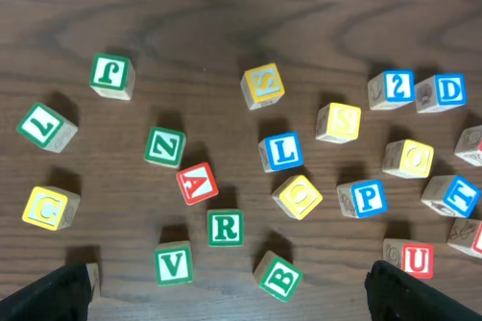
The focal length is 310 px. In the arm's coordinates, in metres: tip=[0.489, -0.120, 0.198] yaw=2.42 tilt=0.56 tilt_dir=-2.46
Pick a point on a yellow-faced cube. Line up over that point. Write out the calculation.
Yellow-faced cube: at (297, 196)
Spot straight below the gripper: (200, 225)
Gap right in the picture ≈ 0.083 m
Gap up in the picture ≈ 0.028 m
Picture right, in the arm's axes = (cos(yaw), sin(yaw)) = (cos(2.42), sin(2.42)) = (-0.751, 0.661)
Picture up, in the arm's axes = (-sin(yaw), cos(yaw)) = (-0.661, -0.751)
Move = gap right · picture right + gap up · picture up = 0.083 · (-0.751, 0.661) + 0.028 · (-0.661, -0.751) = (-0.081, 0.034) m
New position = tip + move = (0.489, -0.120) + (-0.081, 0.034) = (0.408, -0.086) m
Distance to move = √((-0.081)² + 0.034²) = 0.088 m
Lined up before moving (within 0.02 m)? 0.088 ≥ 0.02, so no
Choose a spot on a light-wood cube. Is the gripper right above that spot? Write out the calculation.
Light-wood cube: at (476, 238)
Spot straight below the gripper: (200, 225)
Gap right in the picture ≈ 0.256 m
Gap up in the picture ≈ -0.009 m
Picture right, in the arm's axes = (cos(yaw), sin(yaw)) = (cos(2.42), sin(2.42)) = (-0.751, 0.661)
Picture up, in the arm's axes = (-sin(yaw), cos(yaw)) = (-0.661, -0.751)
Move = gap right · picture right + gap up · picture up = 0.256 · (-0.751, 0.661) + (-0.009) · (-0.661, -0.751) = (-0.186, 0.176) m
New position = tip + move = (0.489, -0.120) + (-0.186, 0.176) = (0.303, 0.056) m
Distance to move = √((-0.186)² + 0.176²) = 0.256 m
Lined up (within 0.02 m)? 0.256 ≥ 0.02, so no
